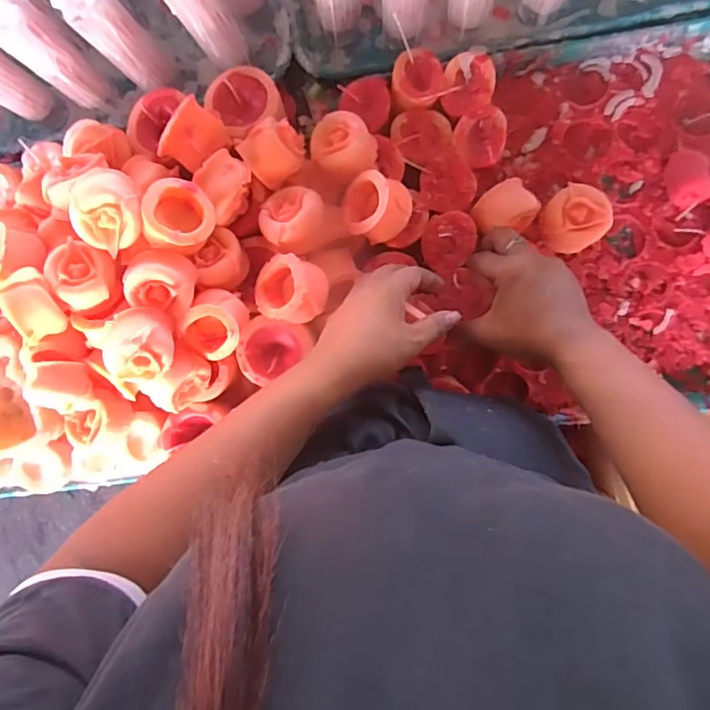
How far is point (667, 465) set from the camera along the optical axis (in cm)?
35.7

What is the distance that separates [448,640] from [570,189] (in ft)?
1.368

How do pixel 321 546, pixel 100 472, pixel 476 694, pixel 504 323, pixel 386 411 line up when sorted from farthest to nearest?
1. pixel 100 472
2. pixel 504 323
3. pixel 386 411
4. pixel 321 546
5. pixel 476 694

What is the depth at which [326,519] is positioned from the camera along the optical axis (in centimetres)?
21.2

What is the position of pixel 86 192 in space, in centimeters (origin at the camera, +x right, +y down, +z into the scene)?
(-19.9, -12.0, 38.8)

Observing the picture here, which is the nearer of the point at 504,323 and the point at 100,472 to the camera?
the point at 504,323

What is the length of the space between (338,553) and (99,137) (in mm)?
422

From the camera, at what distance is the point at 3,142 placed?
553 mm

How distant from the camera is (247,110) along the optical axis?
0.484 meters

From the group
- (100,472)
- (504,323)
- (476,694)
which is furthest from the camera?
(100,472)

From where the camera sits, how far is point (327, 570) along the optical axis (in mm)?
194

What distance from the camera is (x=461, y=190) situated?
486mm

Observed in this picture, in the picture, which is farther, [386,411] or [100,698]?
[386,411]

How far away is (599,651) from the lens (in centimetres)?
17.3

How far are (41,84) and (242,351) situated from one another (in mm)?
315

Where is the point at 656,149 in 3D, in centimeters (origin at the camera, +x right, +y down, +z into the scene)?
(27.4, -18.9, 51.3)

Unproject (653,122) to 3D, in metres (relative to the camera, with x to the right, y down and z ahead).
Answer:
(0.272, -0.213, 0.512)

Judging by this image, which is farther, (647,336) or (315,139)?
(647,336)

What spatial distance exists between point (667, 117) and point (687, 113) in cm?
2.0

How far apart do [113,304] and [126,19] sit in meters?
0.233

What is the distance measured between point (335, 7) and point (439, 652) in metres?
0.490

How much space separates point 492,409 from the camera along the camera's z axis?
427 mm

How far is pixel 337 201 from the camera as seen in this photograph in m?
0.492
